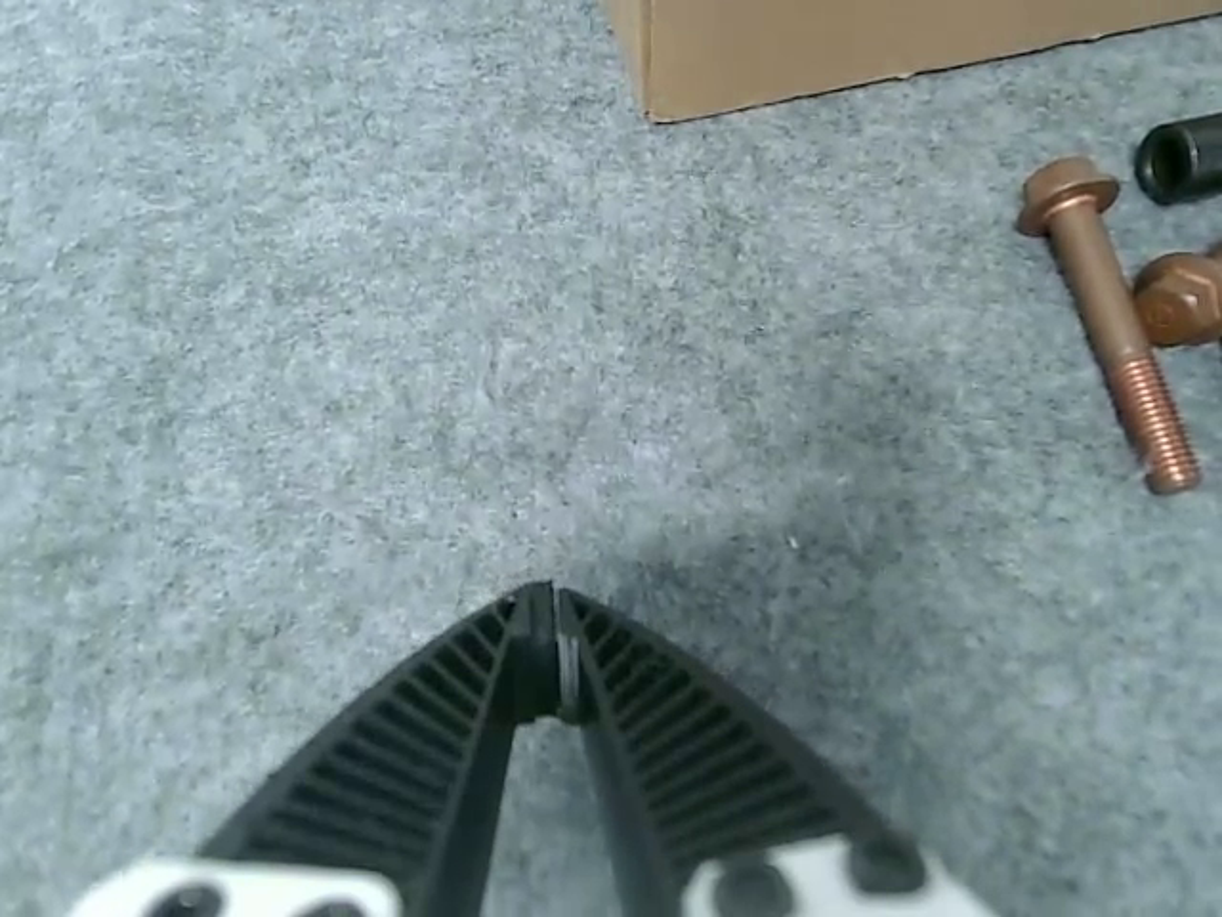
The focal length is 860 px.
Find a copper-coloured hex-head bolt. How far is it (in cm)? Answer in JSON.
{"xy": [1066, 195], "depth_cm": 18.9}
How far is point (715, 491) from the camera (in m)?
0.18
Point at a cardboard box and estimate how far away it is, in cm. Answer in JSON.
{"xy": [701, 56], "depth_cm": 20.0}
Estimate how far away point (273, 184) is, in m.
0.21
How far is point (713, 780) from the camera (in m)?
0.09
